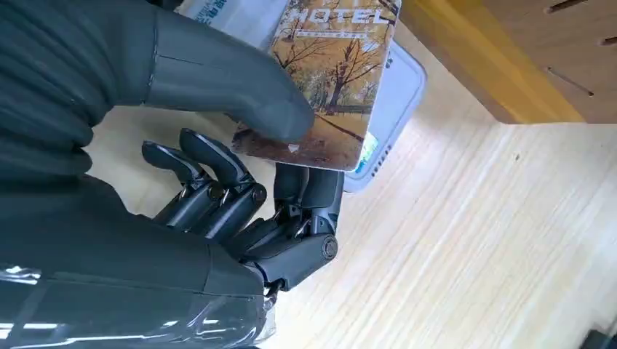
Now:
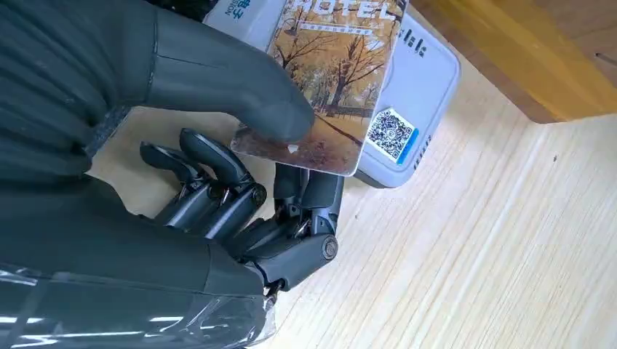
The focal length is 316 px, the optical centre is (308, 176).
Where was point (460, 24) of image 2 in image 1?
[429, 25]
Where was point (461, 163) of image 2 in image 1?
[424, 161]
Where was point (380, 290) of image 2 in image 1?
[338, 276]
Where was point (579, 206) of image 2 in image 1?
[536, 202]
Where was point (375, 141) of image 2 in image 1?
hidden
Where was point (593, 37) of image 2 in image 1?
[544, 53]
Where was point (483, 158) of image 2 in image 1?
[446, 156]
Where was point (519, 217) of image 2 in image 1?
[478, 211]
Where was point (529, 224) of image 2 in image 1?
[486, 218]
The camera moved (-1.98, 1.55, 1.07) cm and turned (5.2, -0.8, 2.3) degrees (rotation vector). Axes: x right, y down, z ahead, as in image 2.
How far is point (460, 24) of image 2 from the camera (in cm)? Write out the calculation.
In image 1: (429, 25)
Lens distortion: small
With the camera's turn undone = (429, 25) rotated by (-5.2, 0.8, -2.3) degrees = (424, 54)
Parallax in x = 424 - 460 = -36 px
Pixels from centre = 424 - 308 = 116 px
Depth = (focal length * move right - pixels from centre * move ahead) / parallax = (316 * (-1.98) - 116 * 1.07) / (-36) = (-625.68 - 124.12) / (-36) = -749.8 / (-36) = 20.8 cm
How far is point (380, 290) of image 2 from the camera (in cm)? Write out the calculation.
In image 1: (338, 276)
Lens distortion: small
With the camera's turn undone = (338, 276) rotated by (-5.2, 0.8, -2.3) degrees = (348, 307)
Parallax in x = 348 - 380 = -32 px
Pixels from centre = 348 - 308 = 40 px
Depth = (focal length * move right - pixels from centre * move ahead) / parallax = (316 * (-1.98) - 40 * 1.07) / (-32) = (-625.68 - 42.8) / (-32) = -668.48 / (-32) = 20.9 cm
